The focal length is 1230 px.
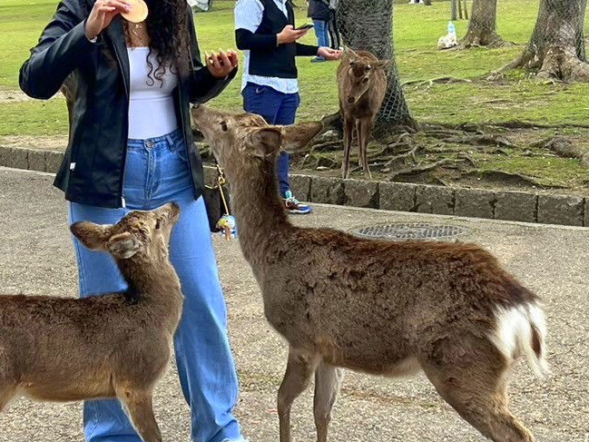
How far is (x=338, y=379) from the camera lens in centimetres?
453

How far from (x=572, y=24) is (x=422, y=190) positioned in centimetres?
814

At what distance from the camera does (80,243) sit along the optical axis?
459cm

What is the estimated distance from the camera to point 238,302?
709cm

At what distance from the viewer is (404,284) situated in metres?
4.06

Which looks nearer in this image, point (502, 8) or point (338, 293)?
point (338, 293)

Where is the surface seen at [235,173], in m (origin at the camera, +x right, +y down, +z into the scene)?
(-0.23, -0.18, 4.69)

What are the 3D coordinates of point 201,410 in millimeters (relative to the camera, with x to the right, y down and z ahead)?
(-363, 736, 4751)

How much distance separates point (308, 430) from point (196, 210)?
110 centimetres

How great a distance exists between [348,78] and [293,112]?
51.7 inches

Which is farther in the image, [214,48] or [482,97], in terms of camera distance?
[214,48]

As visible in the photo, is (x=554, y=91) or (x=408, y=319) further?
(x=554, y=91)

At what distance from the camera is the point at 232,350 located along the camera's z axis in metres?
6.20

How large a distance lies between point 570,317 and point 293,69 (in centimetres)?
321

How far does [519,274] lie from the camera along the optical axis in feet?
24.7

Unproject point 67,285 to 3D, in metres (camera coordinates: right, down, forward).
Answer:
(-1.39, 0.39, 7.46)

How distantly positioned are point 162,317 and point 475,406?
1.14 metres

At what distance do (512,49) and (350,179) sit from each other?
13.2m

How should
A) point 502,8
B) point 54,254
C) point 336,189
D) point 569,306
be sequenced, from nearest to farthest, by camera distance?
point 569,306 → point 54,254 → point 336,189 → point 502,8

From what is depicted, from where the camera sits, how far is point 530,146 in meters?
11.5

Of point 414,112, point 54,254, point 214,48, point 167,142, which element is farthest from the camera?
point 214,48

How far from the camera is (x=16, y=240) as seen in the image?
8731 mm

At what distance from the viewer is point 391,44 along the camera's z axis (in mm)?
11994
